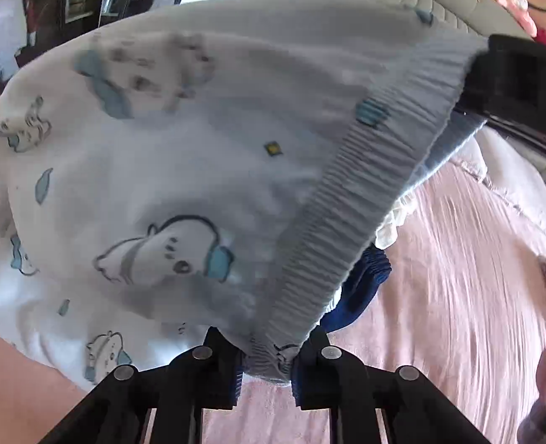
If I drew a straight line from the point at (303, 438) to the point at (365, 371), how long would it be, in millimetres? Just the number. 121
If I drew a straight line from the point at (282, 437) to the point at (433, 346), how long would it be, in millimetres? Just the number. 171
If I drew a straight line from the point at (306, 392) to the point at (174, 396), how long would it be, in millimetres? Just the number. 36
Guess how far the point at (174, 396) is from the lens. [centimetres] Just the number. 5.1
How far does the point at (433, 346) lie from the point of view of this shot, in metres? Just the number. 0.196
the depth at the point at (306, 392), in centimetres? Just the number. 6.1
